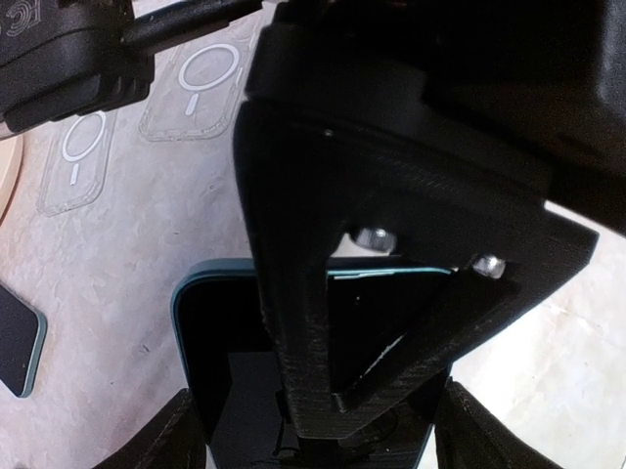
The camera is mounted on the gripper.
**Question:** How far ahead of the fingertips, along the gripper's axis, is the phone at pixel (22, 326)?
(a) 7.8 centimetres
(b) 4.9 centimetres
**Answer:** a

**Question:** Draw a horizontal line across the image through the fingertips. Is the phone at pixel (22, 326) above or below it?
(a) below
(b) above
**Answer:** b

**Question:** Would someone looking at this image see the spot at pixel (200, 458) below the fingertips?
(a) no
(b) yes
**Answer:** b

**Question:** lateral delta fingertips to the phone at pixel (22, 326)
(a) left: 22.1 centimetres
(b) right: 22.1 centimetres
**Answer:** a

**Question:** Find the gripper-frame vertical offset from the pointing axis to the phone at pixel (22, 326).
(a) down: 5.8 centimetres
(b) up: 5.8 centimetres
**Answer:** a

